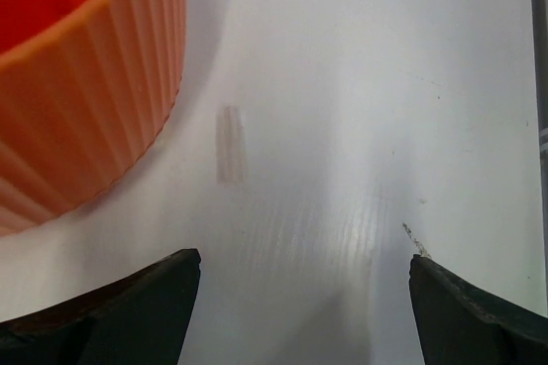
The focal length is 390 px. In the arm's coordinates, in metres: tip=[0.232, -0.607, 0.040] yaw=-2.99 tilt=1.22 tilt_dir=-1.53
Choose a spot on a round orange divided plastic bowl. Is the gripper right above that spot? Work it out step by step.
Round orange divided plastic bowl: at (93, 48)
Where the gripper would land: (293, 271)
Gap right in the picture ≈ -0.064 m
Gap up in the picture ≈ 0.032 m
Picture right, in the arm's axes = (cos(yaw), sin(yaw)) = (cos(-2.99), sin(-2.99)) = (-0.989, -0.151)
Picture up, in the arm's axes = (-sin(yaw), cos(yaw)) = (0.151, -0.989)
Move = gap right * picture right + gap up * picture up = -0.064 * (-0.989, -0.151) + 0.032 * (0.151, -0.989) = (0.068, -0.022) m
New position = tip + move = (0.232, -0.607) + (0.068, -0.022) = (0.300, -0.629) m
Distance to move = sqrt(0.068^2 + (-0.022)^2) = 0.071 m
Lined up (within 0.02 m)? 0.071 >= 0.02, so no
